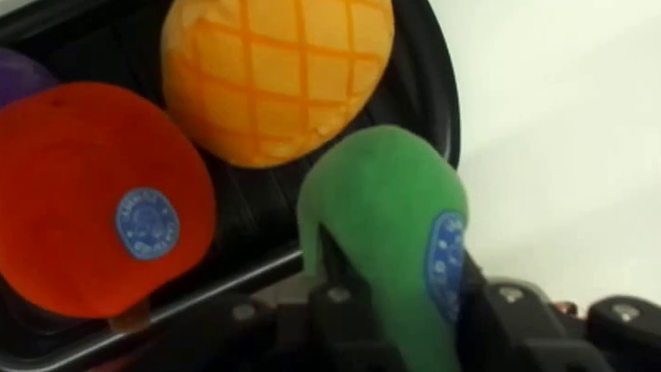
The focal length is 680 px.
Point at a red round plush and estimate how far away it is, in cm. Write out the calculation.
Location: (83, 144)
Edge pixels: (24, 99), (151, 292)
Span in the image = sqrt((151 - 24)**2 + (292 - 99)**2) = 231 px
Actual span ~ 7.3 cm
Distance = focal length * actual span / span in the image = 680 * 7.3 / 231 = 21.5 cm
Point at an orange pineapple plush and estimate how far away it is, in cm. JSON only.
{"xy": [279, 18], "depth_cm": 22.5}
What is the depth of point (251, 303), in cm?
12.4
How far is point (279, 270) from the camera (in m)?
0.295
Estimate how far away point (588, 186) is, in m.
0.325
